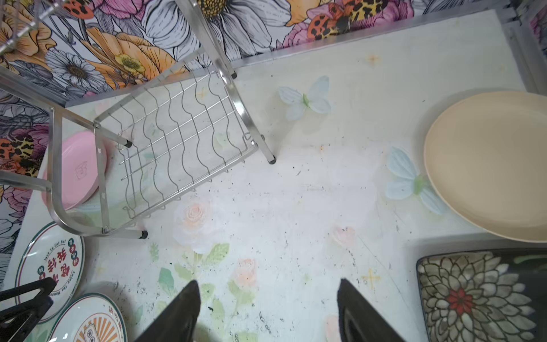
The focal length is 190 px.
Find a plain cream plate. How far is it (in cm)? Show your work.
Pixel: (488, 165)
Edges: (485, 92), (485, 229)
Apparent span = 229 - 92 = 137 px
Physical span ~ 18.4 cm
Depth = focal length * physical span / apparent span = 190 * 18.4 / 137 = 25.5 cm
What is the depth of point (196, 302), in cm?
8.6
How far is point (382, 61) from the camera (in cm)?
36.5
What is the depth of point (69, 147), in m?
0.518
